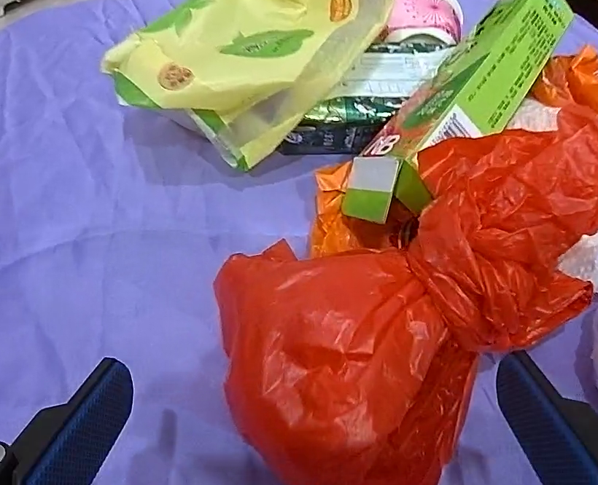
**Would you say the surface at (188, 36) lies more than 0.1 m from where the camera is? Return a boolean.**
True

**Where in the image can you see the purple-covered table?**
(17, 278)

**the depth at the surface at (132, 271)? No need to be exact. Tell me briefly.**
About 0.20 m from the camera.

**Give the pixel coordinates of the yellow wrapper.**
(243, 60)

**For this image, determine the depth of the green box at (469, 95). No need to be exact. Tell me briefly.**
Maybe 0.17 m.

